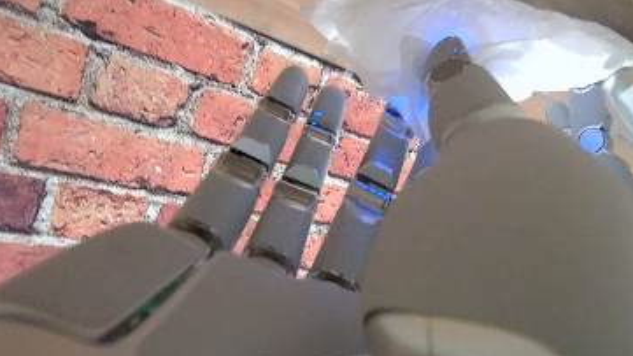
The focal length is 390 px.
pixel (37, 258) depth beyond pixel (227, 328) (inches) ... 15.8
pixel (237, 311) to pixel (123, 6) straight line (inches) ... 18.1
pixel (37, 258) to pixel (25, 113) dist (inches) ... 5.7
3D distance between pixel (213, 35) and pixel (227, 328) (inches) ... 18.2
